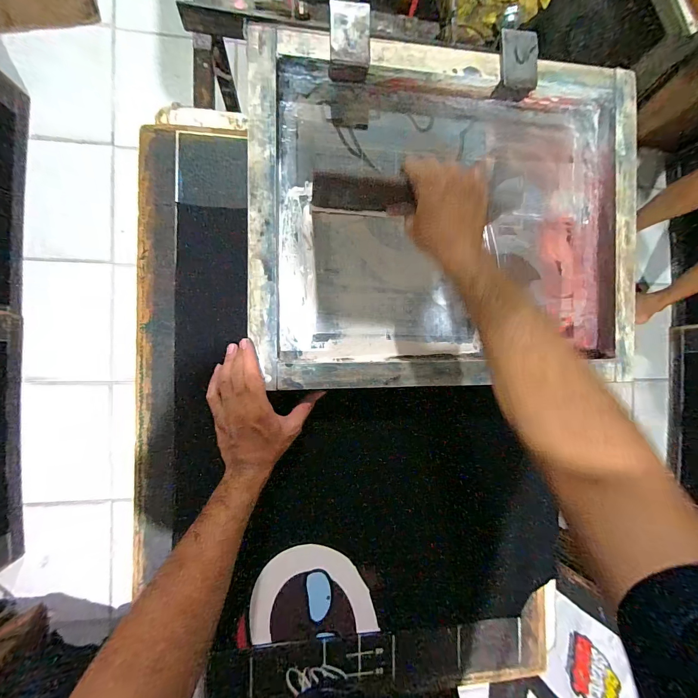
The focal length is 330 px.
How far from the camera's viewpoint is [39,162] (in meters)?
1.14

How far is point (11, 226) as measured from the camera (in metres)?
1.09

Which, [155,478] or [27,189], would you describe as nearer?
[155,478]

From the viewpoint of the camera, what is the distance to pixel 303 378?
438 mm

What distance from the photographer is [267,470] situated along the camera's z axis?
41.4 cm

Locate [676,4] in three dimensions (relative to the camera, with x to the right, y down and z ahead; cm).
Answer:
(76.2, -80.1, 77.9)

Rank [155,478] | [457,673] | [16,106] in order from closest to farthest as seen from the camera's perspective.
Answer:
[155,478]
[457,673]
[16,106]

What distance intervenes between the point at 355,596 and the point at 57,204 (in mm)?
1555

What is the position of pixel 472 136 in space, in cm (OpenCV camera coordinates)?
(18.7, -32.3, 50.7)

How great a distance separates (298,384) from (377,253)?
0.722 ft

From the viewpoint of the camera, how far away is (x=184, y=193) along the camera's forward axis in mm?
449

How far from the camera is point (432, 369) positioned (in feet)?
1.53

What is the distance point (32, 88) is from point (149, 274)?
4.252ft

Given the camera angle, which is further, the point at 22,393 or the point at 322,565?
the point at 22,393

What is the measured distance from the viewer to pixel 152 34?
1.17m

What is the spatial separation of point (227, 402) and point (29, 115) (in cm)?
142.6

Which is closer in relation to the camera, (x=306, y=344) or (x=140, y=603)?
(x=140, y=603)

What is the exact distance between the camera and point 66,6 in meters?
1.32

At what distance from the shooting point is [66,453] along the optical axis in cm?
122.7

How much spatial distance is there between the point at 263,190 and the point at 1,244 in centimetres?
119.5

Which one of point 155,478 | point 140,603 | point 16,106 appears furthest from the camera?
point 16,106

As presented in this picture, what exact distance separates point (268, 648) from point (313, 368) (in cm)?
39.5

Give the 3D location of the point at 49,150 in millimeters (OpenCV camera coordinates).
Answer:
(-1044, -691, 1167)
